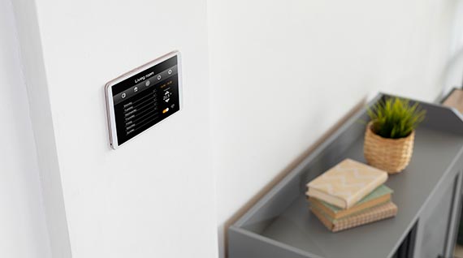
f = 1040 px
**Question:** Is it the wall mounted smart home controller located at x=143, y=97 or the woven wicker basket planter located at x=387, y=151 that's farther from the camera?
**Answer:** the woven wicker basket planter

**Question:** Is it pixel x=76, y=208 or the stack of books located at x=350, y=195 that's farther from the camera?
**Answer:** the stack of books located at x=350, y=195

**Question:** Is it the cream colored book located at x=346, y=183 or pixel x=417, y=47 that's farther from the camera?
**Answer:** pixel x=417, y=47

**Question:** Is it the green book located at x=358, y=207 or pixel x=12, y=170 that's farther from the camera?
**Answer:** the green book located at x=358, y=207

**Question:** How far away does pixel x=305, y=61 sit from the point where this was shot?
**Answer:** 244.4 centimetres

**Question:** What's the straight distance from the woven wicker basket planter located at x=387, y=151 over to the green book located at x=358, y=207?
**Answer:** 26.2 centimetres

